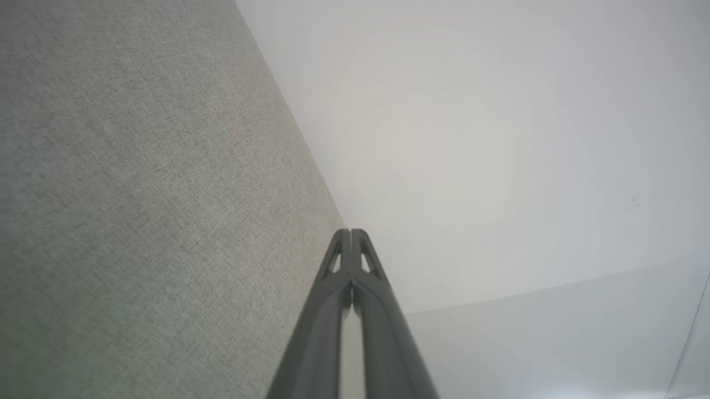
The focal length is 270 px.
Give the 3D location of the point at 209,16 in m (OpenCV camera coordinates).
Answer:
(-0.151, -0.186, 0.279)

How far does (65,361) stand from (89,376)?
0.040 ft

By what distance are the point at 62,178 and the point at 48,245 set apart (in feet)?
0.11

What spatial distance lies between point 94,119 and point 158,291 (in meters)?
0.10

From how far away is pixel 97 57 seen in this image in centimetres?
15.8

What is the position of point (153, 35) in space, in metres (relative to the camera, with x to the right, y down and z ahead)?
(-0.153, -0.121, 0.202)

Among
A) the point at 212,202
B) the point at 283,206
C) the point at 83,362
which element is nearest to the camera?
the point at 83,362

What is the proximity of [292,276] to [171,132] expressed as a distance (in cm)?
15.9

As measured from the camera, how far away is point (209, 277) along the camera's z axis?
0.602ft

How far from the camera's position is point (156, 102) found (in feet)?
0.61

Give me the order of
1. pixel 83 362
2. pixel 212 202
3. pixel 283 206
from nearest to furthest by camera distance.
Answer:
pixel 83 362
pixel 212 202
pixel 283 206

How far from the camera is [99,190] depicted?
14.0 cm

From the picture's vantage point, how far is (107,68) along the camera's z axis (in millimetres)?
161

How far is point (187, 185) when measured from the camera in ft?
0.62

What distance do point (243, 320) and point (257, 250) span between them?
0.183 feet

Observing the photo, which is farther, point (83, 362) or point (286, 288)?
point (286, 288)

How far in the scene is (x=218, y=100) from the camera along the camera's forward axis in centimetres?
24.6

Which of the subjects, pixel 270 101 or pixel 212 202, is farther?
pixel 270 101

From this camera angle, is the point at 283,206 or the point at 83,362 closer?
the point at 83,362

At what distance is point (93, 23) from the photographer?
0.16m

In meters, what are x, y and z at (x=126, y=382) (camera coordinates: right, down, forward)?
(-0.112, 0.093, 0.127)

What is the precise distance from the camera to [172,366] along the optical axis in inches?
5.83

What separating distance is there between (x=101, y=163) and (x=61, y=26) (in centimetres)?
8.4
